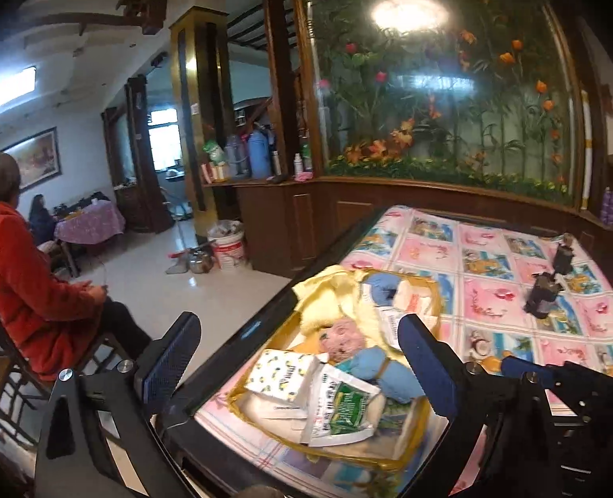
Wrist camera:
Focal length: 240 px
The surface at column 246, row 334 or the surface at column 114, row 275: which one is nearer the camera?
The nearer one is the surface at column 246, row 334.
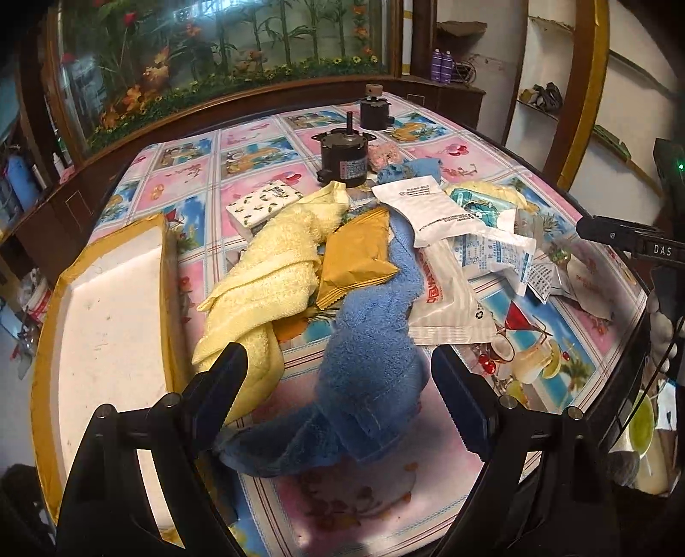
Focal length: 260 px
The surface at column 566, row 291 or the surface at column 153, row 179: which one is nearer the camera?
The nearer one is the surface at column 566, row 291.
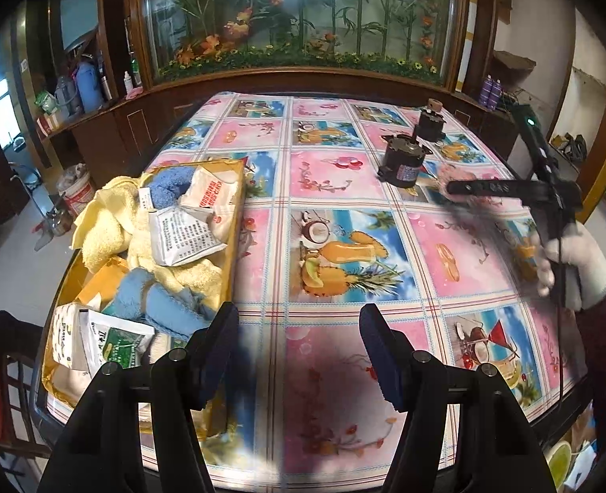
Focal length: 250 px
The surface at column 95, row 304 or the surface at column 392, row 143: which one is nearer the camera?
The nearer one is the surface at column 95, row 304.
